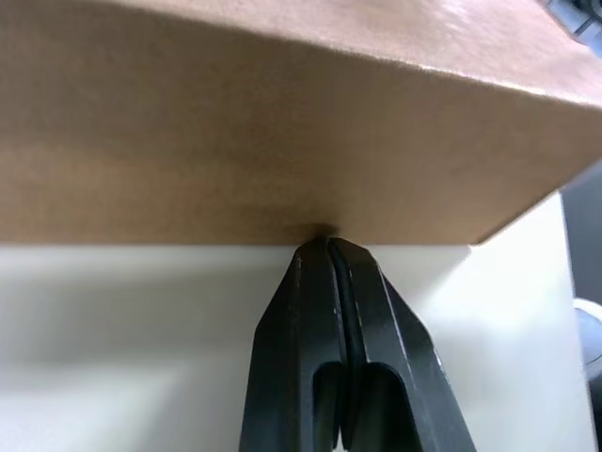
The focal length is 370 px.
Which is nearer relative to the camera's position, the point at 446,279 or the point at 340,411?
the point at 340,411

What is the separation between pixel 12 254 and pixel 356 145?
0.231ft

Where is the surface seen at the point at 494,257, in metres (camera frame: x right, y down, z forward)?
(0.070, 0.011, 0.130)

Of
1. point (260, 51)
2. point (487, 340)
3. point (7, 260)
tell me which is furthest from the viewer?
point (487, 340)

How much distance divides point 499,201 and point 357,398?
0.230ft

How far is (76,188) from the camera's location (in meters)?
0.062

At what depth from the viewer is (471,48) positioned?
2.71 inches

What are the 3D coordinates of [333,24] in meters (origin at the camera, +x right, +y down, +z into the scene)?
(0.005, -0.030, 0.054)

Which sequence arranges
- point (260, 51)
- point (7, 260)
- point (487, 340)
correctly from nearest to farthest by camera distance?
point (260, 51) → point (7, 260) → point (487, 340)

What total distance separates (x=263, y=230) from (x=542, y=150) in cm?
6.5

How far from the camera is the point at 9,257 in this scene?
0.072 meters

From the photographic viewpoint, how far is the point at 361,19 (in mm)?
59

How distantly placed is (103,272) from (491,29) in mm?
100

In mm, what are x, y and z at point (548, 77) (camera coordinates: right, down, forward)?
(51, -31, 74)

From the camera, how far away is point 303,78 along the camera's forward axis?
54mm

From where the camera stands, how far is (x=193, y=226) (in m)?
0.078

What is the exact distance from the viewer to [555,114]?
73mm

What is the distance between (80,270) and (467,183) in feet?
0.287

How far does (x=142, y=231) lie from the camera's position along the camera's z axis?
0.076m

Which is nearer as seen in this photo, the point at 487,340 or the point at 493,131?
the point at 493,131

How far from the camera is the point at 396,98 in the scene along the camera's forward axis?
6.0 cm

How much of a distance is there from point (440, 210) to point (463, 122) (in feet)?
0.110

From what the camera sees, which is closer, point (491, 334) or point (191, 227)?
point (191, 227)
